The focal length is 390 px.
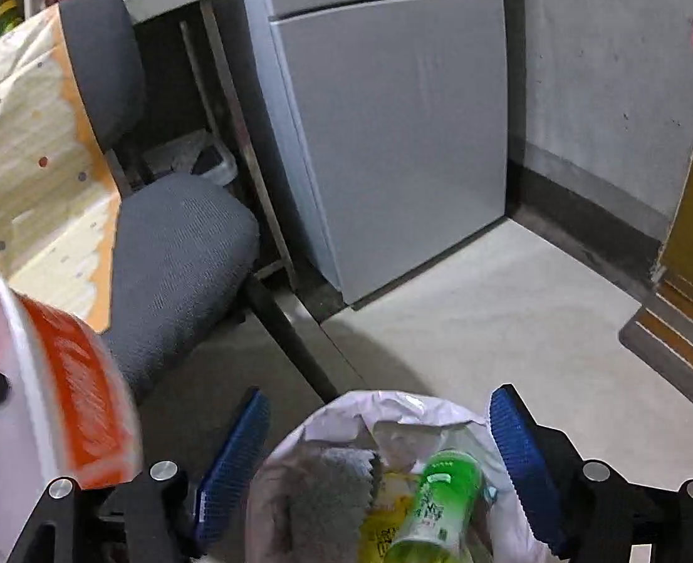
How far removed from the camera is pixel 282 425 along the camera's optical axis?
68.3cm

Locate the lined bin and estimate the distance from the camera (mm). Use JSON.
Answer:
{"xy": [273, 494], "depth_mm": 318}

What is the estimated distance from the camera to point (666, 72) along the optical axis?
454 millimetres

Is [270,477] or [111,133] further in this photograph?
[111,133]

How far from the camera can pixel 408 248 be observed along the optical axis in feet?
2.781

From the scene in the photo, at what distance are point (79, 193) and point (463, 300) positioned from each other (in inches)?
30.09

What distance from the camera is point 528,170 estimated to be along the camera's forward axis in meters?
0.912

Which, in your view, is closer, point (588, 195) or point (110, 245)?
point (110, 245)

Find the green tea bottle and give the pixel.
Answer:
[429, 513]

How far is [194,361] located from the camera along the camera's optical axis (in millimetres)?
835

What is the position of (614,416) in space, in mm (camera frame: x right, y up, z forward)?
(477, -241, 542)

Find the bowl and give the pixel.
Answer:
(29, 387)

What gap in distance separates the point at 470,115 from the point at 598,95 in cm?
29.4

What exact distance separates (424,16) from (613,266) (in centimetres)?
71.5

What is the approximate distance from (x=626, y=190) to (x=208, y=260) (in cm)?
84.5

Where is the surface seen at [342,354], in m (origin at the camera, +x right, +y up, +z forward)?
(-0.009, -0.148, 0.783)

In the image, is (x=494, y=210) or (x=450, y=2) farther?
(x=494, y=210)

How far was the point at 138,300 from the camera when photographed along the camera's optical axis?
0.264 metres

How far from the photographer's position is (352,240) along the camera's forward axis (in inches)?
29.55

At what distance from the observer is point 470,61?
2.132 feet

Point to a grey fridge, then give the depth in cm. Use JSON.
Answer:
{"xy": [391, 75], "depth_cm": 59.2}

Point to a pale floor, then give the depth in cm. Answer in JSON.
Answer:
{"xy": [499, 331], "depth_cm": 74.2}
